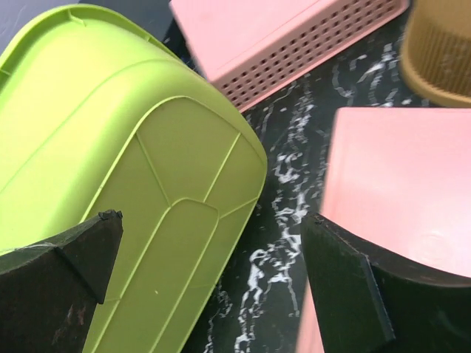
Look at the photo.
Query: Does the TCP fall short of the smaller pink basket at pixel (260, 40) after 50 cm along its heading? Yes or no?
Result: no
Query: What is the lateral distance, with direction, from the gripper tips to the smaller pink basket at pixel (260, 40) in centimeters? Just the number. Use signs: + is right.
Result: 5.7
